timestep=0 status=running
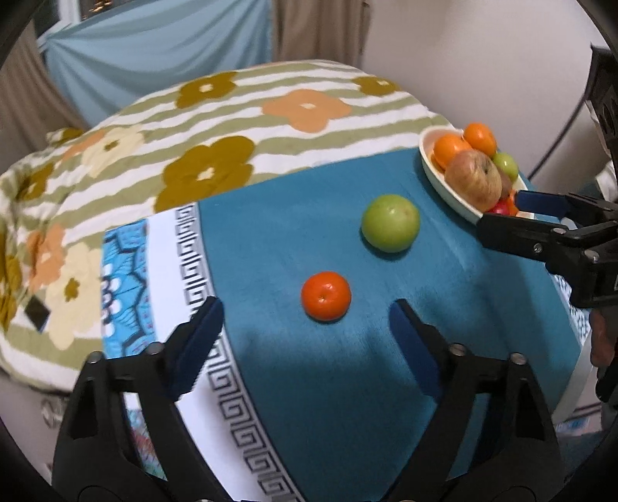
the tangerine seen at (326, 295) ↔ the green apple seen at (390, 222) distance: 78 mm
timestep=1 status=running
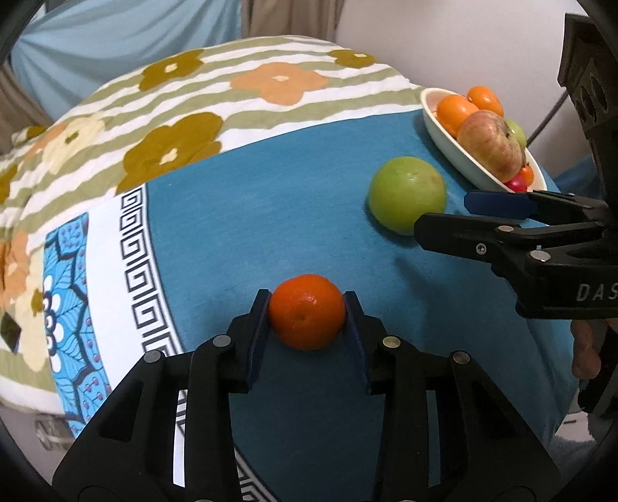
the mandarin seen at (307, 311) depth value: 96 mm
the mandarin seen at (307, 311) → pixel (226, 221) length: 86 mm
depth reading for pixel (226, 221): 150 mm
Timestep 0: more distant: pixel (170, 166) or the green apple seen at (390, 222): Pixel (170, 166)
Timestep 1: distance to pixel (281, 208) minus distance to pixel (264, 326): 66 mm
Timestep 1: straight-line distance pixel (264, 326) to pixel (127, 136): 650 mm
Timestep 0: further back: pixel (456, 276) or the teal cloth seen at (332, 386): Pixel (456, 276)
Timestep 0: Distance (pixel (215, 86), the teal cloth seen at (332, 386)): 1038 mm
